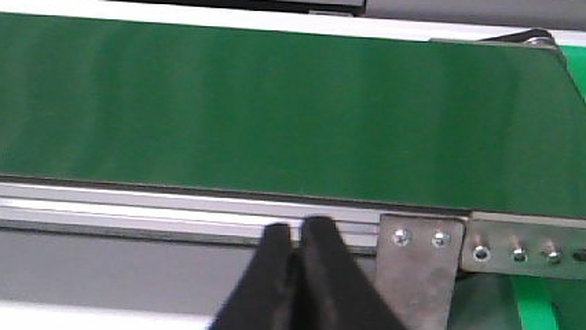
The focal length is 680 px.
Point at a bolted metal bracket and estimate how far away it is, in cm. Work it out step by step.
Position in the image: (418, 246)
Endpoints: (375, 270), (454, 281)
Apparent size = sqrt((454 - 375)^2 + (281 - 270)^2) = 80 px
Actual size: about 3.3 cm
Distance = focal length * actual size / apparent size = 680 * 3.3 / 80 = 28.1 cm
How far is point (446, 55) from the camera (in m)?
0.381
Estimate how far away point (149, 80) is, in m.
0.344
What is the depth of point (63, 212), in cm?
28.0
